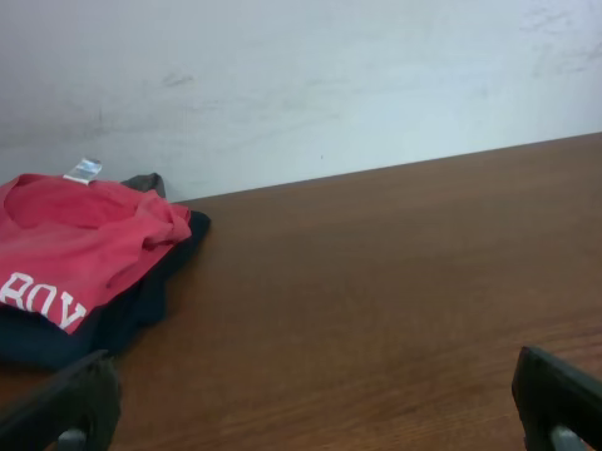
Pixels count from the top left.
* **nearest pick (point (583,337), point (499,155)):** point (583,337)
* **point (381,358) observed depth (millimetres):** 318
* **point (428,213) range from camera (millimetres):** 508
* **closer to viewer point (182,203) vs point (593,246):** point (593,246)
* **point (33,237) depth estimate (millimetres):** 374
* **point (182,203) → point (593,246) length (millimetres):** 526
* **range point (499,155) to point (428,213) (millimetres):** 232
